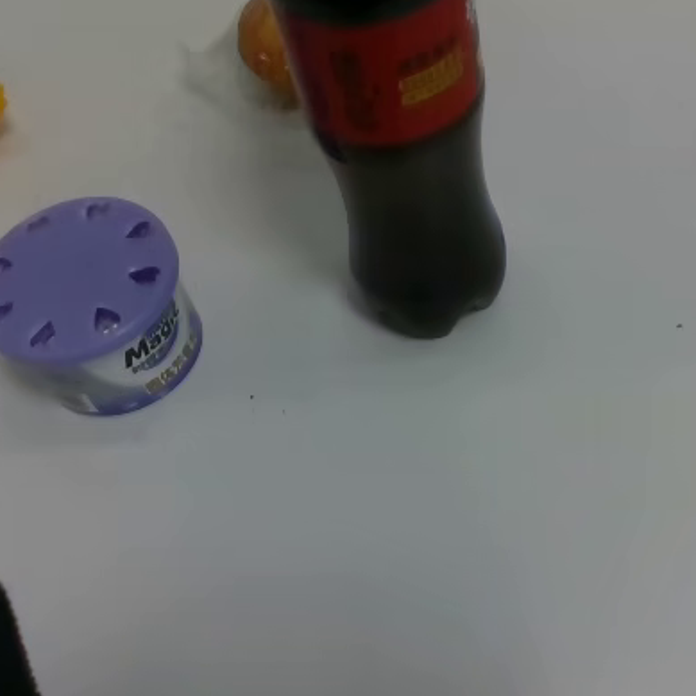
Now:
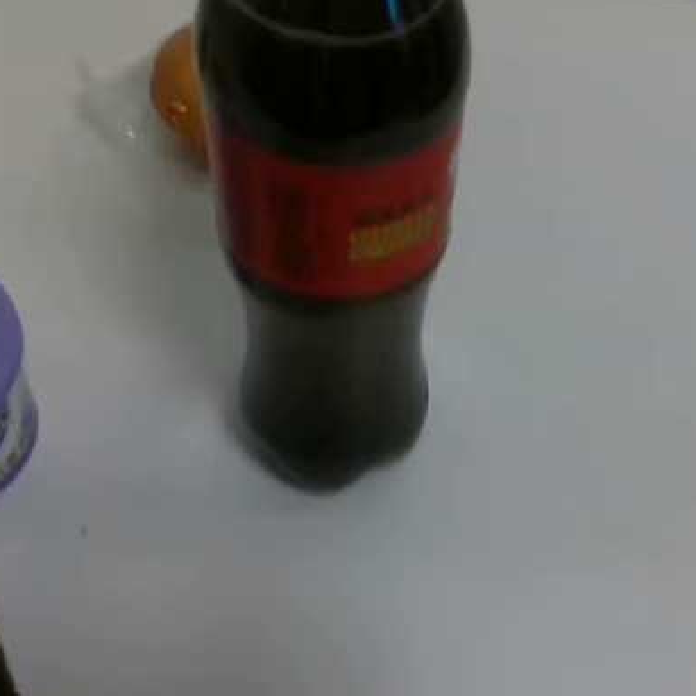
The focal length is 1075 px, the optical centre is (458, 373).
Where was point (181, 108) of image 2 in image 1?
[266, 58]
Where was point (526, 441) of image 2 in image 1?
[598, 271]
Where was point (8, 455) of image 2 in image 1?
[183, 347]
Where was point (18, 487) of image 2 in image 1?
[195, 374]
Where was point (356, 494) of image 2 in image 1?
[461, 336]
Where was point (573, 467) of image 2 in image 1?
[641, 285]
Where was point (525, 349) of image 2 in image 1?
[586, 199]
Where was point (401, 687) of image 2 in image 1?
[520, 471]
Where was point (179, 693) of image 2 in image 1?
[346, 500]
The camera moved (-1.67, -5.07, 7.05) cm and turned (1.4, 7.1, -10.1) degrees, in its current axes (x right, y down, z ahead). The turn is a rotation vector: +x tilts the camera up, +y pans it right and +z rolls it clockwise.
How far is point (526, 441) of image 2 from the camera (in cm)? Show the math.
Same point in image 1: (598, 271)
Lens distortion: small
Without the rotation = (598, 271) rotated by (-1.4, -7.1, 10.1) degrees = (478, 312)
Disparity in y = 312 − 441 = -129 px
Pixels from centre = 312 − 373 = -61 px
Depth = (focal length × move down − pixels from centre × move ahead) ÷ disparity = (1075 × (-5.07) − (-61) × 7.05) ÷ (-129) = (-5450.25 − (-430.05)) ÷ (-129) = -5020.2 ÷ (-129) = 38.9 cm
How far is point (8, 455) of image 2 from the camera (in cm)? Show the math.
Same point in image 1: (183, 347)
Lens distortion: small
Without the rotation = (183, 347) rotated by (-1.4, -7.1, 10.1) degrees = (44, 311)
Disparity in y = 311 − 455 = -144 px
Pixels from centre = 311 − 373 = -62 px
Depth = (focal length × move down − pixels from centre × move ahead) ÷ disparity = (1075 × (-5.07) − (-62) × 7.05) ÷ (-144) = (-5450.25 − (-437.1)) ÷ (-144) = -5013.15 ÷ (-144) = 34.8 cm
